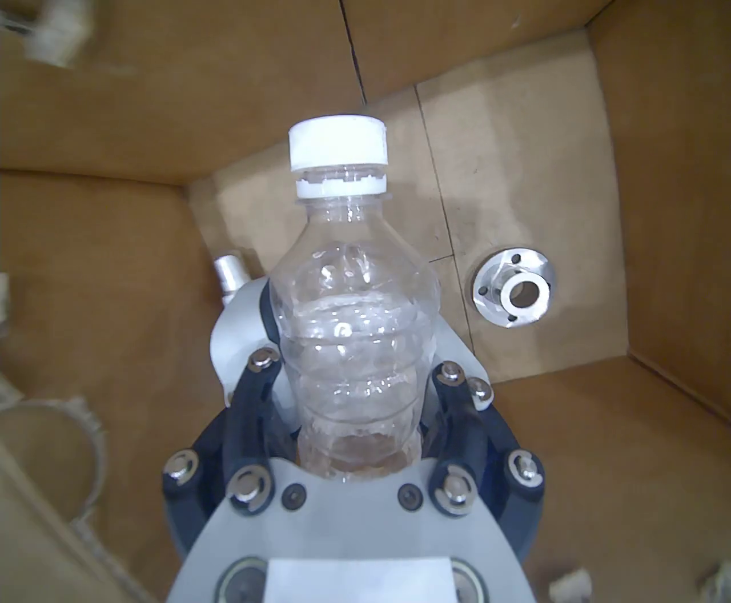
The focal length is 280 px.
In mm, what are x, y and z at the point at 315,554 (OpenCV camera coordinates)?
(-8, 49, 52)

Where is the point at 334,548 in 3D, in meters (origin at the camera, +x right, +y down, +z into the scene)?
(-0.004, 0.049, 0.052)

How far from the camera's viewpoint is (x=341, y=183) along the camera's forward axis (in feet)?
0.28

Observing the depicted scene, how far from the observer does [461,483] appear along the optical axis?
0.192 ft

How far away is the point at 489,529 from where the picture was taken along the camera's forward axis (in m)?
0.06

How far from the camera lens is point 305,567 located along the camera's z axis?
5.0 cm

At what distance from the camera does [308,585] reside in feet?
0.16

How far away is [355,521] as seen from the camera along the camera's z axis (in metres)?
0.06

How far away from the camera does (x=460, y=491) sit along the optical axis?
57 mm

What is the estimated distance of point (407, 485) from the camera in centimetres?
6.0

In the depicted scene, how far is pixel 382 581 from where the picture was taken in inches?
1.89

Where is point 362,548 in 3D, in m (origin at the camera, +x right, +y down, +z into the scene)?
(0.001, 0.049, 0.052)
